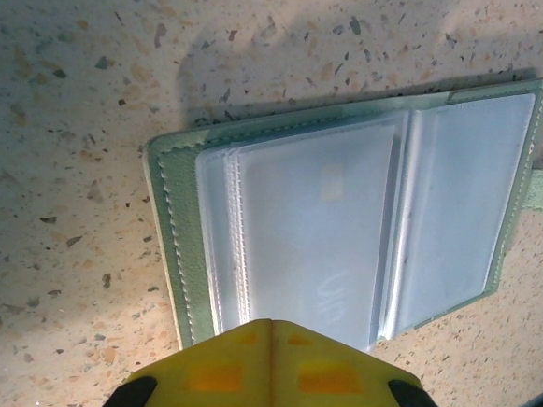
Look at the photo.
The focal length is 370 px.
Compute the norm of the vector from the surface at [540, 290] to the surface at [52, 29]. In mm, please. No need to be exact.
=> 282
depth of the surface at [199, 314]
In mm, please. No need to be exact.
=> 108
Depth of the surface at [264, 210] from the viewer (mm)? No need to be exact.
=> 103
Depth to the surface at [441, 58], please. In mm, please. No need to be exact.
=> 121
